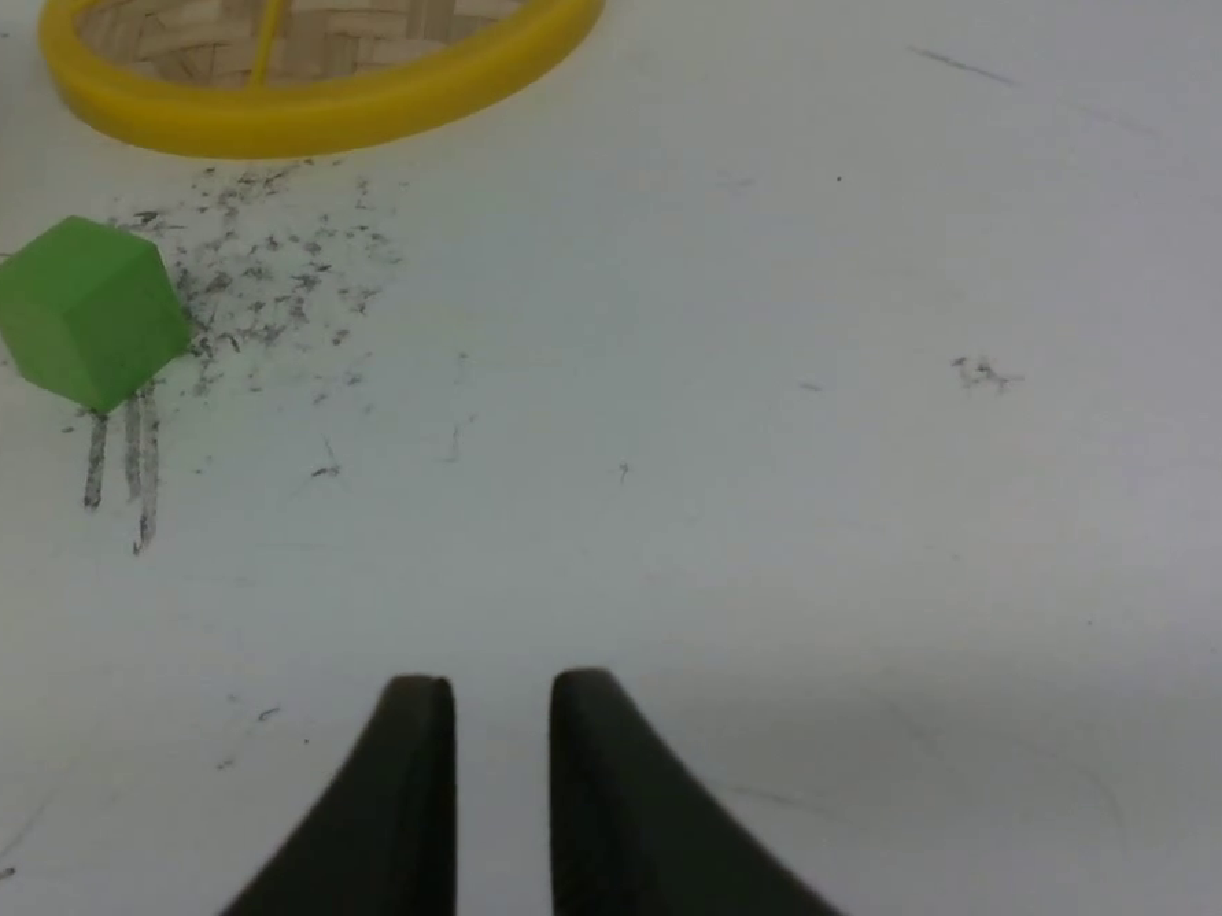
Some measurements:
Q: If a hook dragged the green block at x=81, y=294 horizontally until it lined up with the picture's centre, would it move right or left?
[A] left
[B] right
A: B
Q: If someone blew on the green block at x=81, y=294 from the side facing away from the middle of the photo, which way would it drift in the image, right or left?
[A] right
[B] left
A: A
